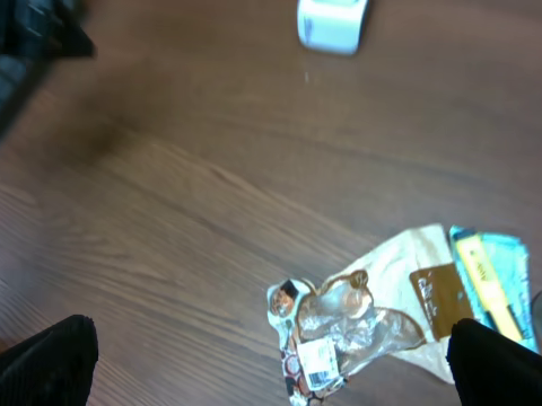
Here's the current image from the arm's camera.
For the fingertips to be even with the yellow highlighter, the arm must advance 260 mm.
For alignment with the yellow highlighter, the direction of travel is right.
